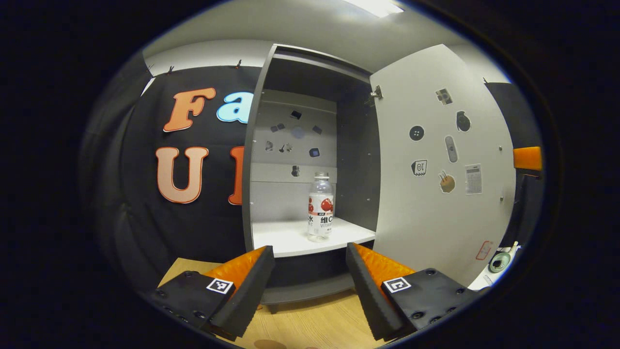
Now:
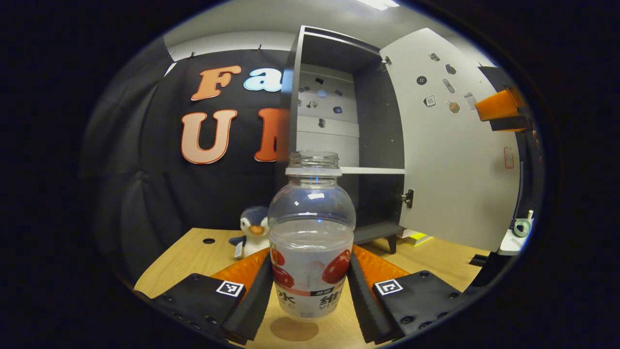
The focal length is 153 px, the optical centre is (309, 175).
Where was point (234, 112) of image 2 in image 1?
[205, 151]
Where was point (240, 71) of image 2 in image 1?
[214, 95]
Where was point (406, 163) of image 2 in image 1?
[377, 229]
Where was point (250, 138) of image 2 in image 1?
[222, 180]
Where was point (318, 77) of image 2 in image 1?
[295, 110]
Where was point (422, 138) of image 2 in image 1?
[400, 210]
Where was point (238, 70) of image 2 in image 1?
[212, 93]
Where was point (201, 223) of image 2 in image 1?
[185, 254]
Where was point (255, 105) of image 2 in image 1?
[228, 141]
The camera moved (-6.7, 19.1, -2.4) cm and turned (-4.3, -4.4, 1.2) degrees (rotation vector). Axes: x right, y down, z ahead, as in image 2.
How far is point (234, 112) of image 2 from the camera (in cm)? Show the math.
Match in image 1: (205, 151)
Lens distortion: too large to triangulate
Estimated depth ≈ 66.0 cm
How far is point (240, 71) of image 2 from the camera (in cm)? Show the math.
Match in image 1: (214, 95)
Lens distortion: too large to triangulate
Estimated depth ≈ 66.9 cm
